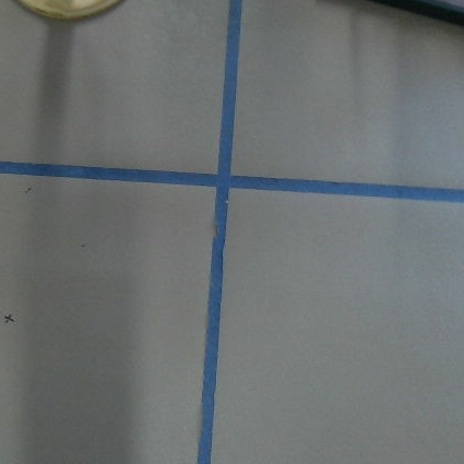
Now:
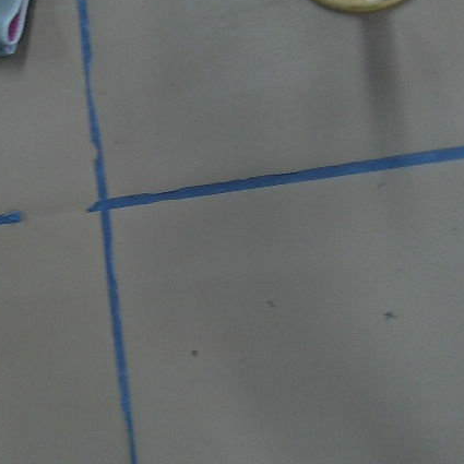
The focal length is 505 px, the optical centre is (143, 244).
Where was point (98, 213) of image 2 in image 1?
out of view
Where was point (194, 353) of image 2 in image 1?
out of view
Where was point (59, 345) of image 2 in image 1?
out of view
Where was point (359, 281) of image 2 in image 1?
out of view
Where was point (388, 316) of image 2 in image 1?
[7, 319]
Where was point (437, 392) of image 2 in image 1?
[34, 402]
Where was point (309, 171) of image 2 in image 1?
out of view
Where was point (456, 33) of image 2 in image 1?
[125, 61]
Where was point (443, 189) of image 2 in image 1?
[82, 206]
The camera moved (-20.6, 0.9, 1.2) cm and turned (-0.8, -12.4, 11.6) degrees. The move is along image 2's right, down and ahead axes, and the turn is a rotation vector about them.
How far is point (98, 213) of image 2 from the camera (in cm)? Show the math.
Same point in image 1: out of view, so can't triangulate
Depth ≈ 48.8 cm
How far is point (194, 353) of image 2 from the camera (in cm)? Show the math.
Same point in image 1: out of view, so can't triangulate
Depth ≈ 45.8 cm
